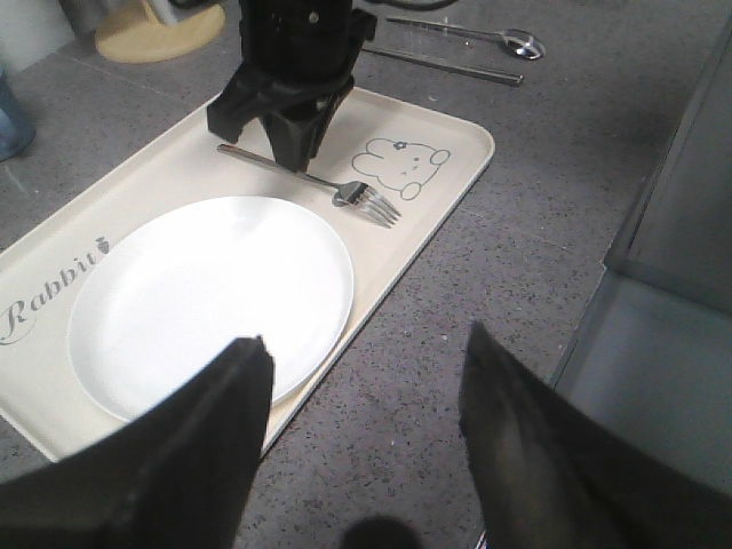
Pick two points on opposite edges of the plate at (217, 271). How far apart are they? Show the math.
True size ≈ 18.1 cm
Opposite edges: (70, 321), (353, 288)
Size in the image = sqrt((353 - 70)^2 + (321 - 288)^2) = 285 px
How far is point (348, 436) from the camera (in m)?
0.317
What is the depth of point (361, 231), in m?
0.418
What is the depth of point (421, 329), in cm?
35.9
